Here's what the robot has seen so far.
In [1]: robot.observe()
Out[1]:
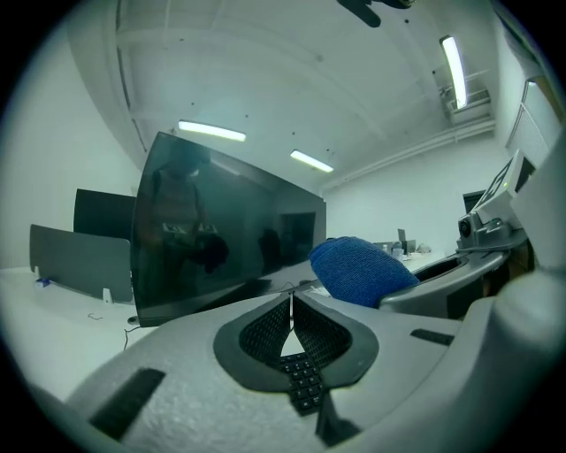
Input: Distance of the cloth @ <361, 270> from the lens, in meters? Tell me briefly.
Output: The cloth @ <361, 270> lies at roughly 0.11 meters from the camera.
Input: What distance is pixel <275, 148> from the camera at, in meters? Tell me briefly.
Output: From the lens, pixel <275, 148> is about 3.11 meters away.
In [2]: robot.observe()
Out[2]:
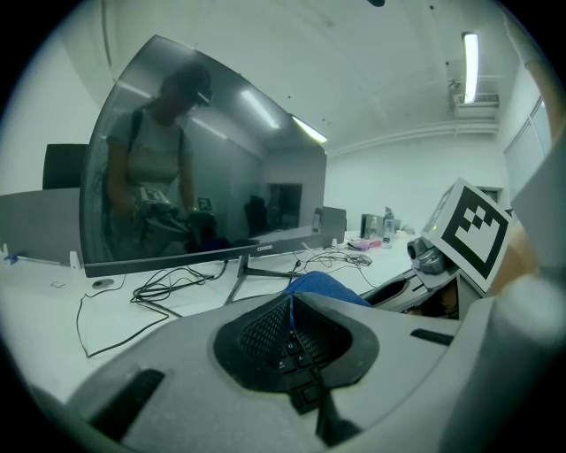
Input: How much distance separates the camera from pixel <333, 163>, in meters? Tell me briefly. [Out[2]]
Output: Pixel <333, 163> is at a depth of 3.61 meters.
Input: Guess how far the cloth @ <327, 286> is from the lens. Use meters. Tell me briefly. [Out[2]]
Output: The camera is separated from the cloth @ <327, 286> by 0.17 meters.
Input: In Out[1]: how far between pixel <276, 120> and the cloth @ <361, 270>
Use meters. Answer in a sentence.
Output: The vector from pixel <276, 120> to the cloth @ <361, 270> has a length of 3.11 meters.
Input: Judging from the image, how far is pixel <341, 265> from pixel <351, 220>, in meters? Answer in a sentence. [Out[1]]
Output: A straight line from pixel <341, 265> to pixel <351, 220> would be 3.78 meters long.
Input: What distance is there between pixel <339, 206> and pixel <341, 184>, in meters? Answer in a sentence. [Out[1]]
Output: In the real scene, pixel <339, 206> and pixel <341, 184> are separated by 0.69 meters, point to point.
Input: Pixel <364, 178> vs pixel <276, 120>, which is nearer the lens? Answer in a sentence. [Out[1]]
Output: Of pixel <364, 178> and pixel <276, 120>, the shallower in depth is pixel <276, 120>.
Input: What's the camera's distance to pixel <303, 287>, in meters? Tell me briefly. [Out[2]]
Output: The photo places pixel <303, 287> at a depth of 0.17 meters.
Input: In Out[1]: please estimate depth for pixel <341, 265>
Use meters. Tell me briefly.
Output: Measured from the camera, pixel <341, 265> is 0.12 meters away.
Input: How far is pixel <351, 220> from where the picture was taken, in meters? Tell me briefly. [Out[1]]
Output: From the lens, pixel <351, 220> is about 3.47 meters away.
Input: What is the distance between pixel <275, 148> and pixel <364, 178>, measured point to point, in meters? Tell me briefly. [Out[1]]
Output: Pixel <275, 148> and pixel <364, 178> sit about 2.48 meters from each other.
